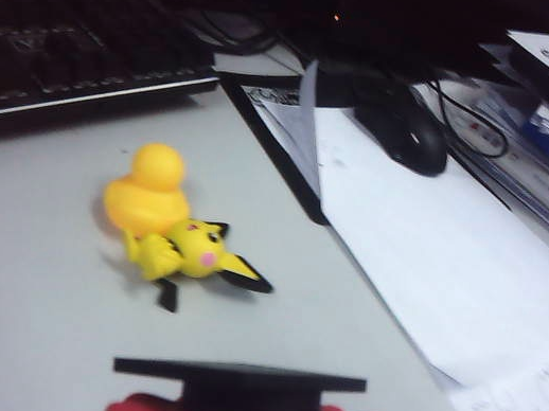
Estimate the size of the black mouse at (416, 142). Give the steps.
Real size ~ 10.3 cm
Opposite edges: (372, 93), (442, 171)
Apparent size = sqrt((442 - 372)**2 + (171 - 93)**2) = 105 px
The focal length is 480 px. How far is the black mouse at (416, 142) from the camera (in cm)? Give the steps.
Distance = focal length * real size / apparent size = 480 * 10.3 / 105 = 47.1 cm
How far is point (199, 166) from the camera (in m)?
0.333
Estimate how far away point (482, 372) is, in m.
0.295
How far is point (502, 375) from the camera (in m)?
0.300
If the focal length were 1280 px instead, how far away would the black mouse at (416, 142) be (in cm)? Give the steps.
Distance = focal length * real size / apparent size = 1280 * 10.3 / 105 = 125.6 cm
